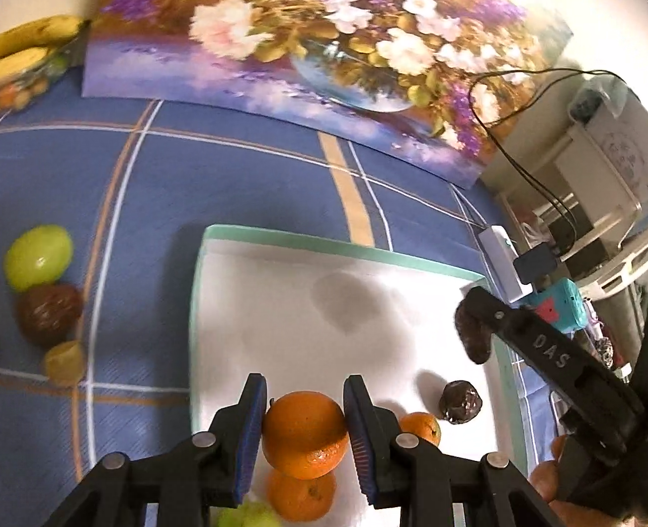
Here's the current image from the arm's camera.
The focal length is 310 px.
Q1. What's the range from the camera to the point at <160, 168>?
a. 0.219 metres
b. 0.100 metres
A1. a

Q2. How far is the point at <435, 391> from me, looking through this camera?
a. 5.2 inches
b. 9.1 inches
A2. b

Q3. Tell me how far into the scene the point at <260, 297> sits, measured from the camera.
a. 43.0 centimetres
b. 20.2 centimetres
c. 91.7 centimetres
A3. b

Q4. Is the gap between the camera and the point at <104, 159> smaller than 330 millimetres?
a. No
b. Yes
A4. b

